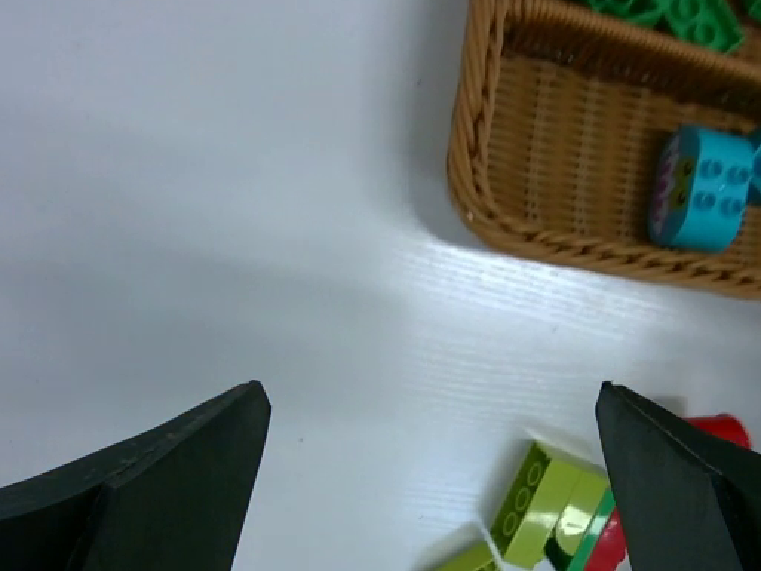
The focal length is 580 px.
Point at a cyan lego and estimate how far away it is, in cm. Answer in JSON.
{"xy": [703, 181], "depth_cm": 28.9}
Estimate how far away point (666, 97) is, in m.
0.32
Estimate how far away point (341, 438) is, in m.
0.32
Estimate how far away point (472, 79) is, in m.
0.24
